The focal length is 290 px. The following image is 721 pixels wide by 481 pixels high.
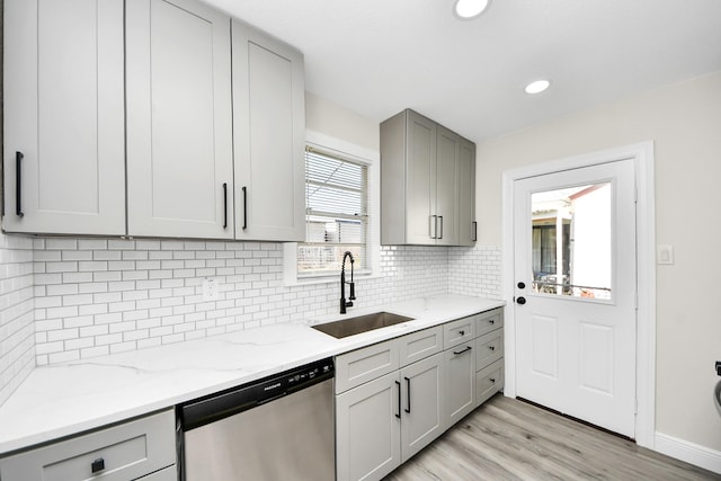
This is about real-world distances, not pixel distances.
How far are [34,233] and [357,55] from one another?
5.52 ft

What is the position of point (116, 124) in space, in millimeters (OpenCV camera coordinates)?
(-959, -456, 1140)

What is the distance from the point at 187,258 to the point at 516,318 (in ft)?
8.97

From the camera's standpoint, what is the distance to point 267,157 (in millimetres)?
1527

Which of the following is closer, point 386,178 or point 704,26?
point 704,26

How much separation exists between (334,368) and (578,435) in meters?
2.07

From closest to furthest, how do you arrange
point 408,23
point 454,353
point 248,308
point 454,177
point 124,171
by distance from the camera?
point 124,171
point 408,23
point 248,308
point 454,353
point 454,177

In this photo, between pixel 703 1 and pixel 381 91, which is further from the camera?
pixel 381 91

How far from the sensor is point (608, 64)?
69.0 inches

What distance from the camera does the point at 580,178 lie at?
92.7 inches

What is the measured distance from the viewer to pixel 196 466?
1.07 m

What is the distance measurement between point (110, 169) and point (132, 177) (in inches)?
2.7

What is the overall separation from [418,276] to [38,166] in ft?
8.62

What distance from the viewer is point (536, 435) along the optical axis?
2.16 meters

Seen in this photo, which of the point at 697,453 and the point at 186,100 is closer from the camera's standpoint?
the point at 186,100

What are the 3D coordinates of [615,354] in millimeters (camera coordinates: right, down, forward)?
(1917, 855, 2178)

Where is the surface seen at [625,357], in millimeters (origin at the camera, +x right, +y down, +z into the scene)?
(1952, 862, 2133)

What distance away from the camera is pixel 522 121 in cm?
253

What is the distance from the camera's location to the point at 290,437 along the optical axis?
1.30 m

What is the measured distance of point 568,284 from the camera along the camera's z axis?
2.41 metres

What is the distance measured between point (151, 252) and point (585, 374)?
315 cm

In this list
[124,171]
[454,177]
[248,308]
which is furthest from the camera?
[454,177]

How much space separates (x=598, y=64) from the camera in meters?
1.75
